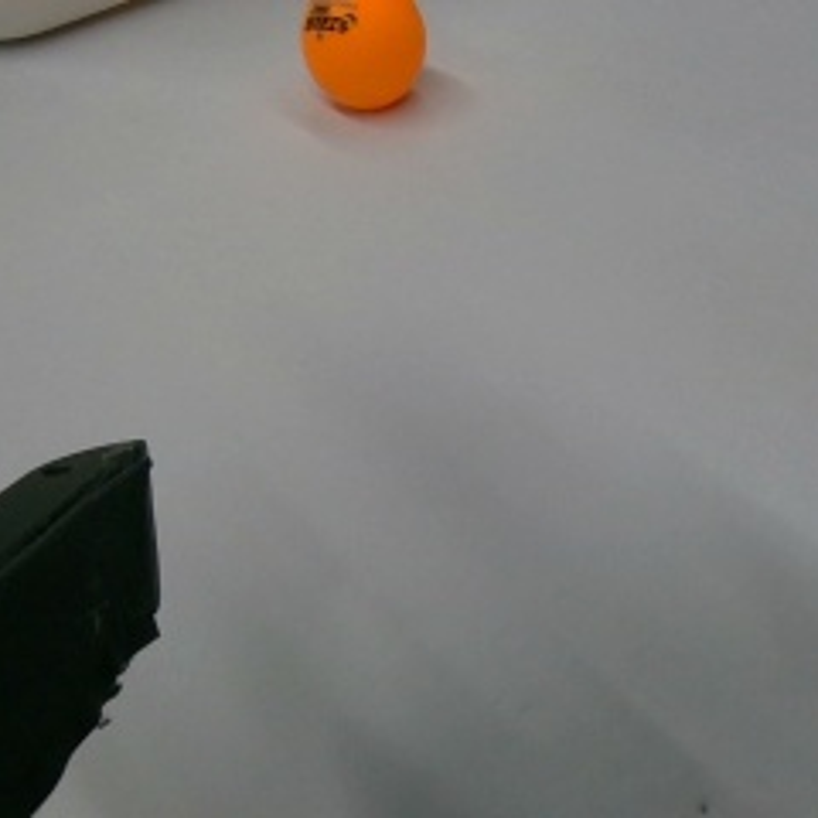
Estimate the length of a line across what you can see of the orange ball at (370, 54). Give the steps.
Physical size ≈ 3.7 cm
Opposite edges: (305, 54), (424, 54)
Size in pixels = 424 - 305 = 119 px
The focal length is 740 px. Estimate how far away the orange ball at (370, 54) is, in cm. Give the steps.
Distance from the camera = focal length * physical size / size in pixels = 740 * 3.7 / 119 = 23.0 cm
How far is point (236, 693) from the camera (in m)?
0.130
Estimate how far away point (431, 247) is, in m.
0.203
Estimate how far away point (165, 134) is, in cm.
24.3
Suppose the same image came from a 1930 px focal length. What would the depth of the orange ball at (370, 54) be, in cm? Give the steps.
Distance from the camera = focal length * physical size / size in pixels = 1930 * 3.7 / 119 = 60.0 cm
